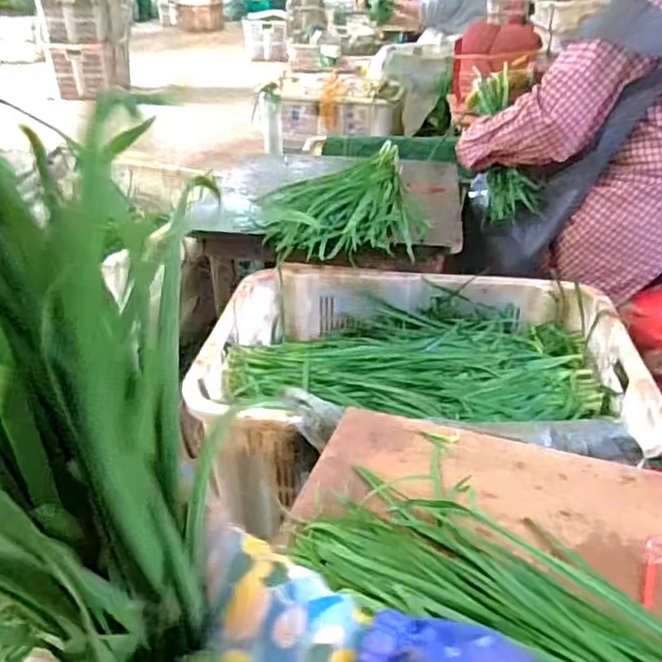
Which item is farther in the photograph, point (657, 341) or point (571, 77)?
point (657, 341)

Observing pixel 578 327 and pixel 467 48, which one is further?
pixel 467 48

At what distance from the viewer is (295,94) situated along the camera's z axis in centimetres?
243.1

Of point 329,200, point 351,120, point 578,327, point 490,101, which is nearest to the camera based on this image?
point 578,327

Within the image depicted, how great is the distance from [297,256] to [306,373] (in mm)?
258

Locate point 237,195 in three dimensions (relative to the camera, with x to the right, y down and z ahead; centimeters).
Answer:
(-20.2, -29.4, 135.5)

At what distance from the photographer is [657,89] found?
40.82 inches

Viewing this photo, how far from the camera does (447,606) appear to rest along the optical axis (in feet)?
1.668

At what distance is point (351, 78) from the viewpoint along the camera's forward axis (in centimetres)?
261.5

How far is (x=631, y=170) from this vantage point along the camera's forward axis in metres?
1.096

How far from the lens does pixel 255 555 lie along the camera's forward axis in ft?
0.871

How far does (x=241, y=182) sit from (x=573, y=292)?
754mm

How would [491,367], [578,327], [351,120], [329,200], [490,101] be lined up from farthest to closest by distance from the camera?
1. [351,120]
2. [490,101]
3. [329,200]
4. [578,327]
5. [491,367]

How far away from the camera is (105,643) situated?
23.8 centimetres

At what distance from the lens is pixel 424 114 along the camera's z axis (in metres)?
2.764

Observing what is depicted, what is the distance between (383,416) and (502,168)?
66.7 cm

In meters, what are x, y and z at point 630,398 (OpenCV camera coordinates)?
(0.429, 0.097, 0.897)

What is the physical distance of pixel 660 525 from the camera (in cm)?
62.0

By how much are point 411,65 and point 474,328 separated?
195.6 centimetres

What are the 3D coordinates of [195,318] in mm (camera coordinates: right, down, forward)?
(-316, -29, 1466)

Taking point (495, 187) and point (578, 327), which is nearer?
point (578, 327)

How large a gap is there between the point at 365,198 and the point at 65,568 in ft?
3.424

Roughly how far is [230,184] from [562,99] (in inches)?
27.99
